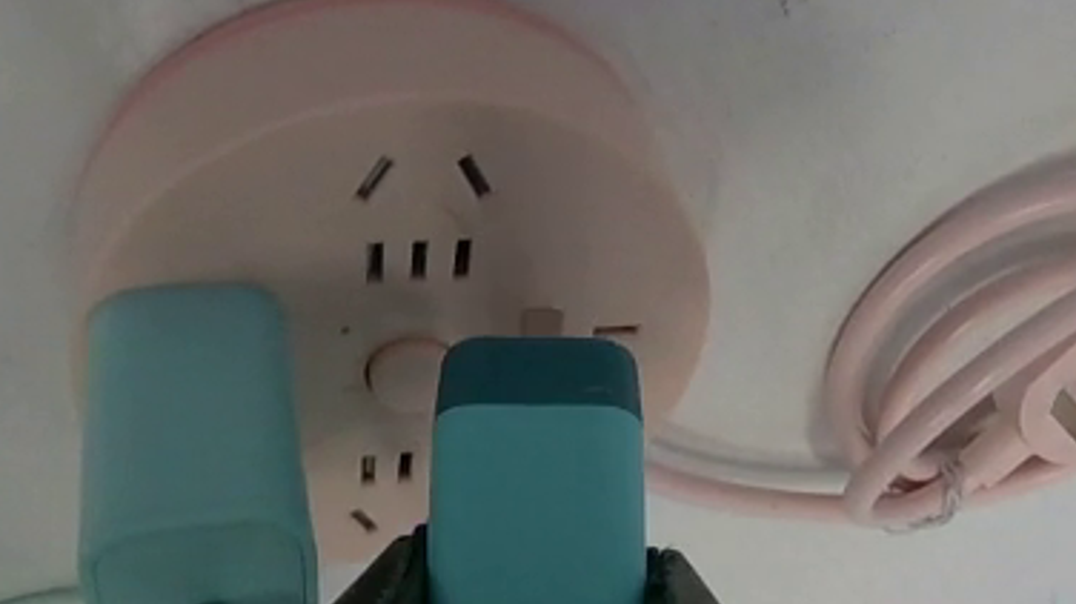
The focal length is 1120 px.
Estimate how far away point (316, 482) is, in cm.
19.0
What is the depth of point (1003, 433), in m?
0.27
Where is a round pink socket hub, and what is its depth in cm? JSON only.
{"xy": [416, 161], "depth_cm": 14.9}
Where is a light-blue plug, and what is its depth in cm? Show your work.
Location: (193, 482)
Edges: (80, 506), (301, 478)
Apparent span = √((301 − 80)² + (506 − 478)²) = 223 px
Actual span ≈ 2.6 cm
Depth = focal length × actual span / apparent span = 1120 × 2.6 / 223 = 13.1 cm
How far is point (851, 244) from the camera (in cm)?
22.4
